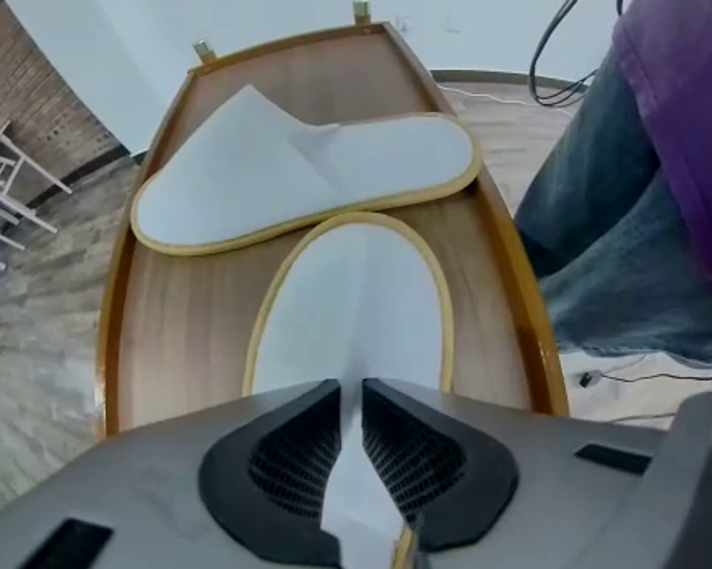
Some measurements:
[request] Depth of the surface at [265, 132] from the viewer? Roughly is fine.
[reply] Measured from the camera, the surface at [265, 132] is 13 cm away.
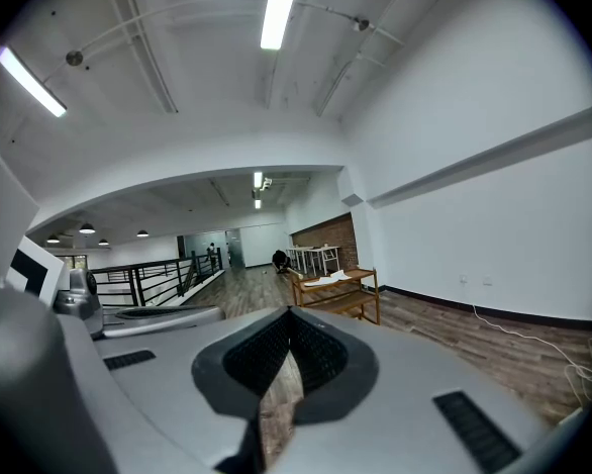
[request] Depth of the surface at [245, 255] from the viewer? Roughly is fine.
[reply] Measured from the camera, the surface at [245, 255] is 577 cm away.
